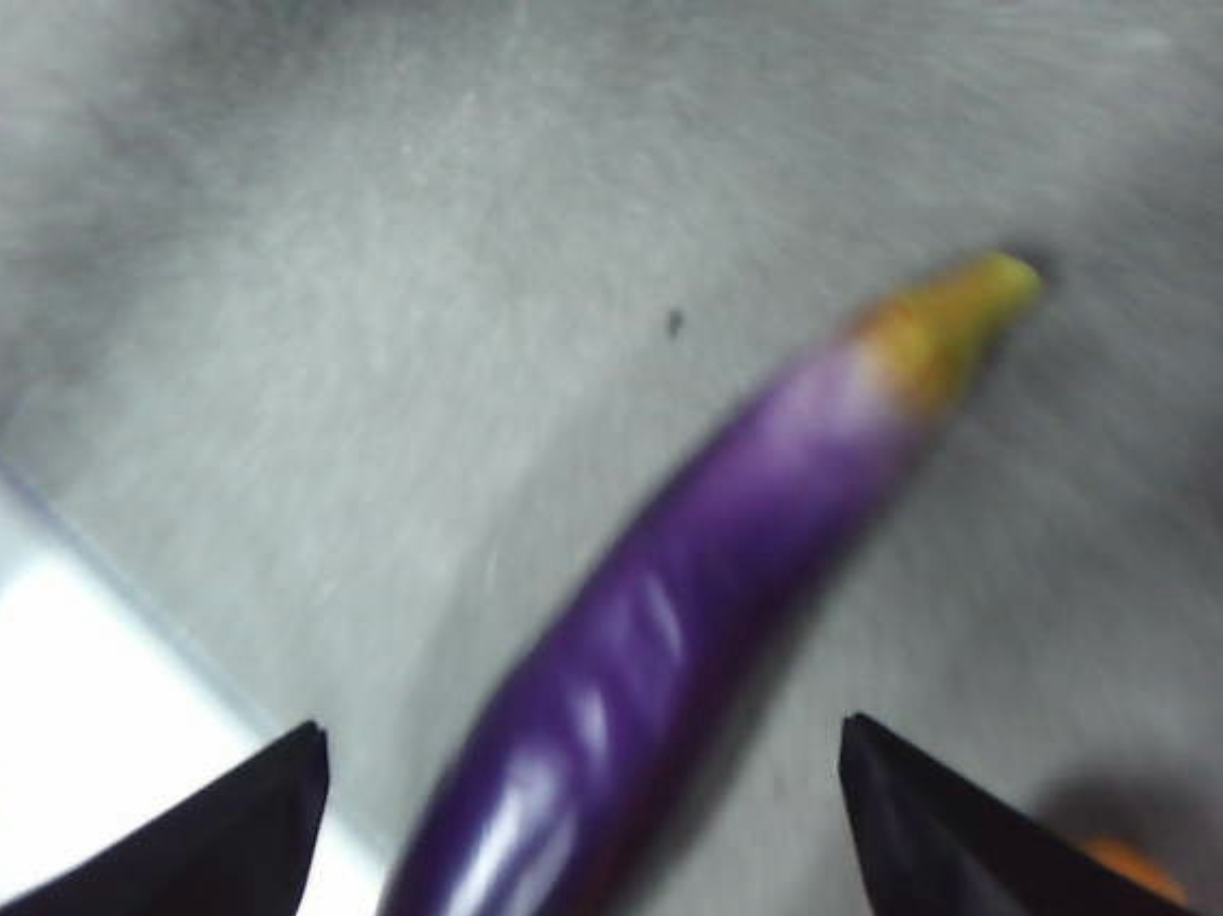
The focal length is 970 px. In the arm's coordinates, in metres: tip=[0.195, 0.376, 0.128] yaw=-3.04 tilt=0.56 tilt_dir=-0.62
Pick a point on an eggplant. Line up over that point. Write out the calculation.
Eggplant: at (686, 651)
Where the gripper would land: (769, 654)
Offset right in the image ≈ -0.015 m
Offset up in the image ≈ 0.002 m
Image right, in the arm's axes = (cos(yaw), sin(yaw)) = (cos(-3.04), sin(-3.04)) = (-0.995, -0.101)
Image up, in the arm's axes = (-sin(yaw), cos(yaw)) = (0.101, -0.995)
Move = offset right · image right + offset up · image up = -0.015 · (-0.995, -0.101) + 0.002 · (0.101, -0.995) = (0.015, 0.000) m
Goal = tip + move = (0.195, 0.376) + (0.015, 0.000) = (0.210, 0.376) m
Distance to move = √(0.015² + 0.000²) = 0.015 m
Lined up before moving (within 0.02 m)? 0.015 < 0.02, so yes
